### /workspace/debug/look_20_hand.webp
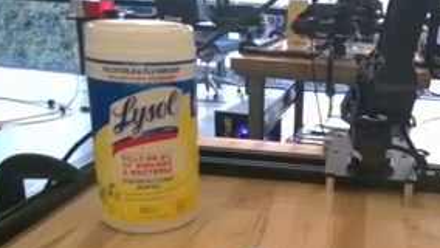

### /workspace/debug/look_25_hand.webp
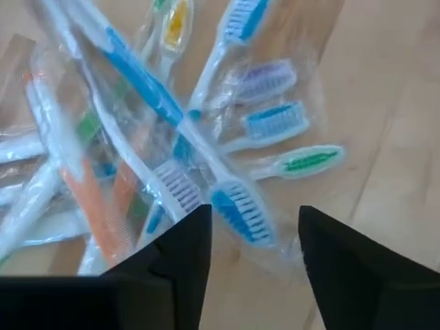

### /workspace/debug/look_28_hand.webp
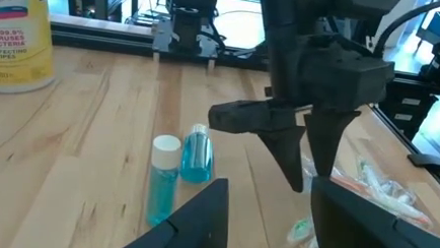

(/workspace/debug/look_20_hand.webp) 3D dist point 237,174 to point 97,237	24 cm.
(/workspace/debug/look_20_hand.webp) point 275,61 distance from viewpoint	196 cm.
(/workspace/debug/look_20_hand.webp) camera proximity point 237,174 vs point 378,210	Point 378,210.
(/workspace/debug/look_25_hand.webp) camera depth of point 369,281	6 cm.
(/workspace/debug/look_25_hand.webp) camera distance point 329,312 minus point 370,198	-6 cm.
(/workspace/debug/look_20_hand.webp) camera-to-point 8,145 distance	392 cm.
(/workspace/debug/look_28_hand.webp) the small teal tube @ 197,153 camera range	38 cm.
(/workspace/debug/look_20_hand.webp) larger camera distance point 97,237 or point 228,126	Point 228,126.
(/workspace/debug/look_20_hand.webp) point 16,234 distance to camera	56 cm.
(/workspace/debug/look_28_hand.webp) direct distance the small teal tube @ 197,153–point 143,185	7 cm.
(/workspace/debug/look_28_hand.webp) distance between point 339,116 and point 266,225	13 cm.
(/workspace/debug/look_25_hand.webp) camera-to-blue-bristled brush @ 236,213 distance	13 cm.
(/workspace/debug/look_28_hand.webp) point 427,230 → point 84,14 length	240 cm.
